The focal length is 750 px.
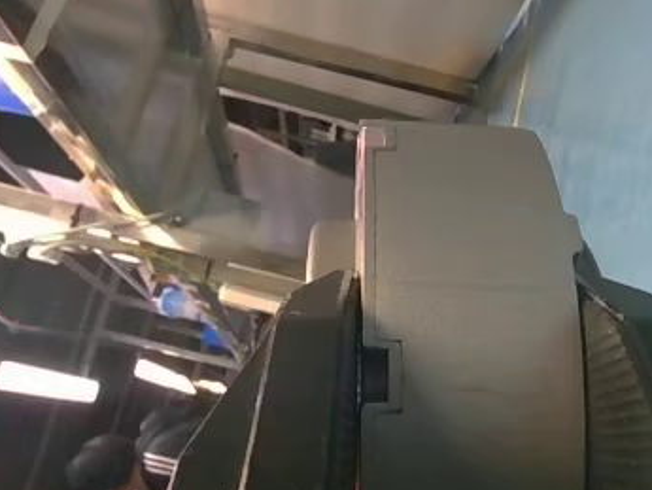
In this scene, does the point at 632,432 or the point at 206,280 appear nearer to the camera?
the point at 632,432

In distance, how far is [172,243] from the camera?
1.007 m

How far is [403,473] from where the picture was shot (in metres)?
0.080

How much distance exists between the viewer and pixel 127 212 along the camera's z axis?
0.960m

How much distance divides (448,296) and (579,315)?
1.5 cm

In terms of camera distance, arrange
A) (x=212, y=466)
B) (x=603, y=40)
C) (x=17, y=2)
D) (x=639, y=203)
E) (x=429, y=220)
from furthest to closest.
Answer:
(x=17, y=2) > (x=603, y=40) > (x=639, y=203) > (x=429, y=220) > (x=212, y=466)

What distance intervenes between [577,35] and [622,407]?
1.844ft

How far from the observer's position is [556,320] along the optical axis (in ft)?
0.277

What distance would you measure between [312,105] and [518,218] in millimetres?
1017

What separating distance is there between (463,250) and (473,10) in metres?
0.829

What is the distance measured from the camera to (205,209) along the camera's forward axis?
1032 mm

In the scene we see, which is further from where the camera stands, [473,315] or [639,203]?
[639,203]

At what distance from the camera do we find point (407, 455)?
8.0 cm

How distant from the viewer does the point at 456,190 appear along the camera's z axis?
98 mm

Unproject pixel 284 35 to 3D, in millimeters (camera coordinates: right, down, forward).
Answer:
(-54, -280, 991)

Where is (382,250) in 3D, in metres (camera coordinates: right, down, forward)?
(0.007, 0.001, 0.092)

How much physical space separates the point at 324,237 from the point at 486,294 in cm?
3.5

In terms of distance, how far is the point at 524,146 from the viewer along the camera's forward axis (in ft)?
0.335

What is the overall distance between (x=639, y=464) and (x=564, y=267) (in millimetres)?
27

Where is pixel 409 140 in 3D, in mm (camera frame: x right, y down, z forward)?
(12, -15, 104)

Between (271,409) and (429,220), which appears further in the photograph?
(429,220)

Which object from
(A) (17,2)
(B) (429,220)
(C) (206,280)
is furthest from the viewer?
(C) (206,280)

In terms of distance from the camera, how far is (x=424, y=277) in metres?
0.089
